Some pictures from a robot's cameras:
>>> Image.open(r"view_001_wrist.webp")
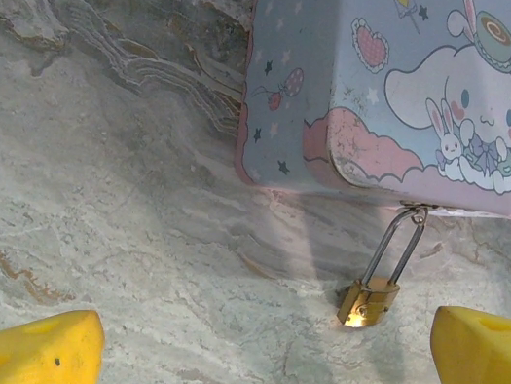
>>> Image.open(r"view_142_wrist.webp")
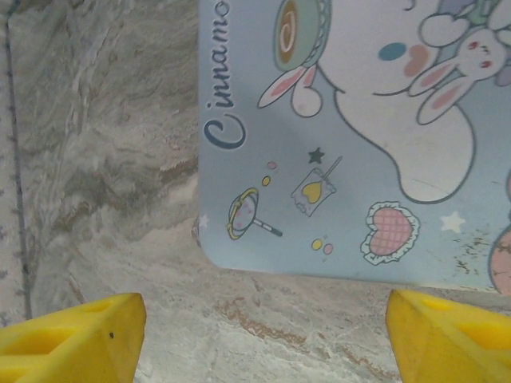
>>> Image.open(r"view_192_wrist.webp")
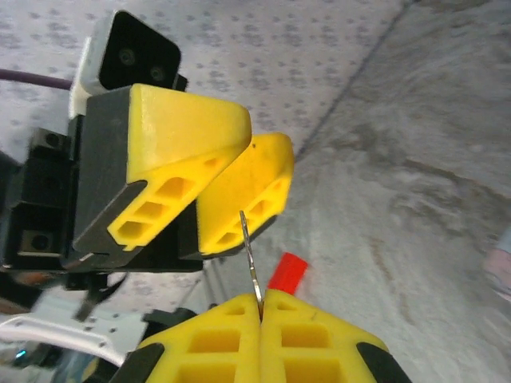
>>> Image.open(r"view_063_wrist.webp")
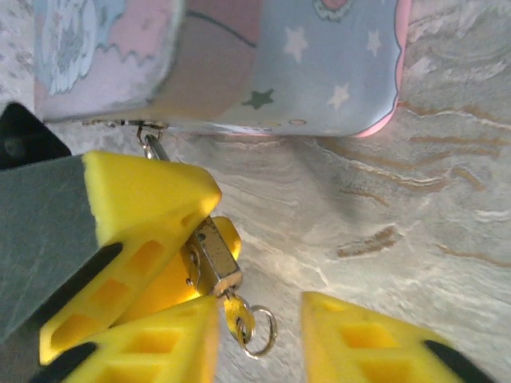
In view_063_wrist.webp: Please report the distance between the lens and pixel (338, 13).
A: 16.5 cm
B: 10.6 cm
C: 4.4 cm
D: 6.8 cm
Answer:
D
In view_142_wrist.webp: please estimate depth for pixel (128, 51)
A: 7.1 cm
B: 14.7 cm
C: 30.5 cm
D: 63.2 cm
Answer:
C
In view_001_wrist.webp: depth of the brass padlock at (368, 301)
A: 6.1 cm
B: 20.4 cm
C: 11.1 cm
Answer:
B
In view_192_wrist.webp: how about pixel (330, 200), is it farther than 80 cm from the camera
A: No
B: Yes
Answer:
A
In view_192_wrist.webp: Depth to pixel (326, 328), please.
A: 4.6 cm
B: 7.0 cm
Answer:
B
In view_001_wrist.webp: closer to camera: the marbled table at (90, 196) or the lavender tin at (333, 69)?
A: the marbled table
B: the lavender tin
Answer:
B
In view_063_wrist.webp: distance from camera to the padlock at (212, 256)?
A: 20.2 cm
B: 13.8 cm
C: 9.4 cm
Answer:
C
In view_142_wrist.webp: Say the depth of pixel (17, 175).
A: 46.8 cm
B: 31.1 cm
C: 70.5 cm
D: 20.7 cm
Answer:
A
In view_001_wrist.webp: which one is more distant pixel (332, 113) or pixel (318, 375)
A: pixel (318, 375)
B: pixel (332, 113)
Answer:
A
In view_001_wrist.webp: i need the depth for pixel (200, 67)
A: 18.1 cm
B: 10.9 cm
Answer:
A
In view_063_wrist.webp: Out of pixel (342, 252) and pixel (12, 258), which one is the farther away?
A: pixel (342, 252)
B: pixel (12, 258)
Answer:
A
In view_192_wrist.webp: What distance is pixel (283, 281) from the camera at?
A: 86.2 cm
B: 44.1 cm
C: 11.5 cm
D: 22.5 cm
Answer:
B
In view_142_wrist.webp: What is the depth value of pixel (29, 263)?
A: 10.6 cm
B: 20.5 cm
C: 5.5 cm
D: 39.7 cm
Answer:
D
